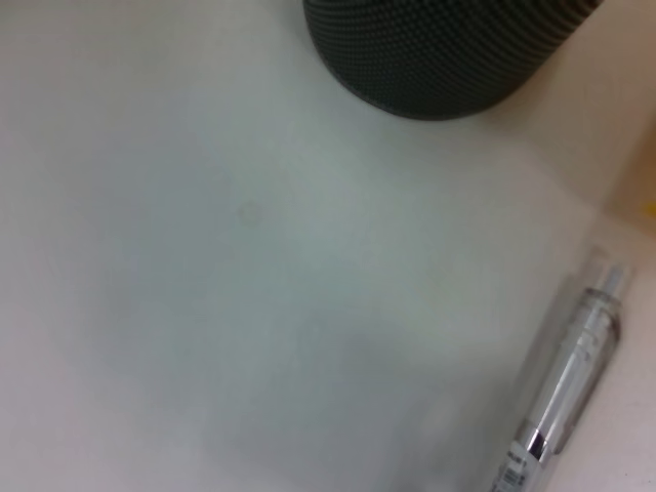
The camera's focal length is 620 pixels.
[request] quick check: the pen holder at (440, 51) or the point at (385, 178) closer to cam?
[reply] pen holder at (440, 51)
[request] How far into the scene is the point at (464, 350), counting from the camera (centimetres)? Digits only.
[reply] 18.7
[request] Tell me how far into the scene the point at (582, 455) sits, measured from the camera. Report lengths in centimetres. Digits only.
[reply] 18.3
[request] Tell me how far into the scene the point at (7, 271) sits, measured from the camera. Report lengths in centimetres. Digits only.
[reply] 19.4
[request] Find the depth of the point at (293, 206). Report lengths in centimetres. Digits only.
[reply] 19.1
[request] how far between the pen holder at (440, 51) and the point at (582, 455)
Report lengths in centimetres. Digits only.
[reply] 12.4
[request] How far back from the lens is the point at (272, 379) (centimetres)? Digits only.
[reply] 18.9
